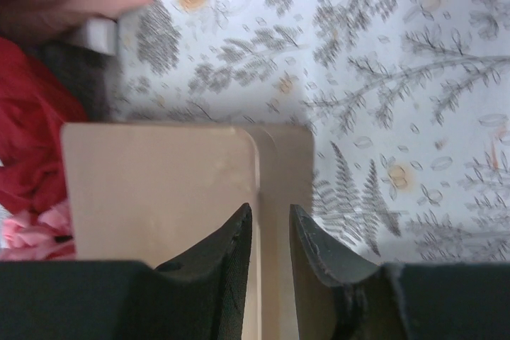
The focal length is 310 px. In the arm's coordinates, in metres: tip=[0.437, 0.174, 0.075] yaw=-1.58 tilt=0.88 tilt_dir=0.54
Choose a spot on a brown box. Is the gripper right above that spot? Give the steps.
Brown box: pixel (162, 177)
Where the gripper would land: (326, 187)
Gap right in the image: about -0.082 m
Gap up in the image: about 0.009 m
Image right, in the arm's axes = (cos(yaw), sin(yaw)) = (cos(-1.58), sin(-1.58)) = (-0.009, -1.000)
Image up, in the arm's axes = (-sin(yaw), cos(yaw)) = (1.000, -0.009)
Move = gap right * image right + gap up * image up = -0.082 * (-0.009, -1.000) + 0.009 * (1.000, -0.009) = (0.010, 0.082) m
Goal = tip + move = (0.437, 0.174) + (0.010, 0.082) = (0.447, 0.256) m
Length of the move = sqrt(0.010^2 + 0.082^2) = 0.083 m
Lined up (within 0.02 m)? 0.083 >= 0.02, so no
